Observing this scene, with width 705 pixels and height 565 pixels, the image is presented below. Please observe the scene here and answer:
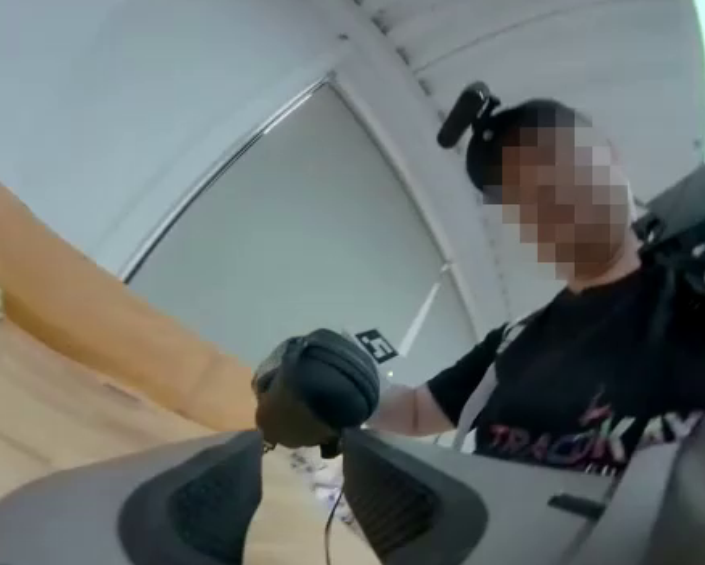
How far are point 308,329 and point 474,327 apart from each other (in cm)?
238.1

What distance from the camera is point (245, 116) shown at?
781 mm

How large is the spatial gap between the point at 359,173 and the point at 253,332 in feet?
3.650

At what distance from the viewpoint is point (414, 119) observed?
1490 millimetres

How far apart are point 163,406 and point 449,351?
251.5 cm

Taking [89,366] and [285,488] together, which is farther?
[285,488]

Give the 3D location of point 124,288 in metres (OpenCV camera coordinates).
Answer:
(-0.642, 0.000, 0.509)

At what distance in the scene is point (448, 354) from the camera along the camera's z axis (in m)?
2.435

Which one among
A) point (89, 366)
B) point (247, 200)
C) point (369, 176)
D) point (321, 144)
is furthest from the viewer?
point (369, 176)

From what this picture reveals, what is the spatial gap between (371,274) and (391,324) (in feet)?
1.379

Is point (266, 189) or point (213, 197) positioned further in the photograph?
point (266, 189)

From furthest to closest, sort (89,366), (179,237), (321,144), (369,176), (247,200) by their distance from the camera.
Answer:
(369,176), (321,144), (247,200), (179,237), (89,366)

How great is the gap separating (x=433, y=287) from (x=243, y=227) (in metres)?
1.655

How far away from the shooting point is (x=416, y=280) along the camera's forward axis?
1908 mm

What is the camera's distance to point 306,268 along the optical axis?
1200 mm

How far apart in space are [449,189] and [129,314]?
207.8cm

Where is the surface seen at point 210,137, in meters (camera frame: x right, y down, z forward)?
(-0.465, -0.522, 0.696)

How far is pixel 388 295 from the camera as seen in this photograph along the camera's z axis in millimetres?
1675

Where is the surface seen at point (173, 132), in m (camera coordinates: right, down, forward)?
(-0.560, -0.523, 0.611)

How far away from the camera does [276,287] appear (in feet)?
3.548

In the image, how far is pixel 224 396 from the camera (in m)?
0.723

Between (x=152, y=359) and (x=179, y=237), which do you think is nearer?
(x=152, y=359)

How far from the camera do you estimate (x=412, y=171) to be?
1709mm
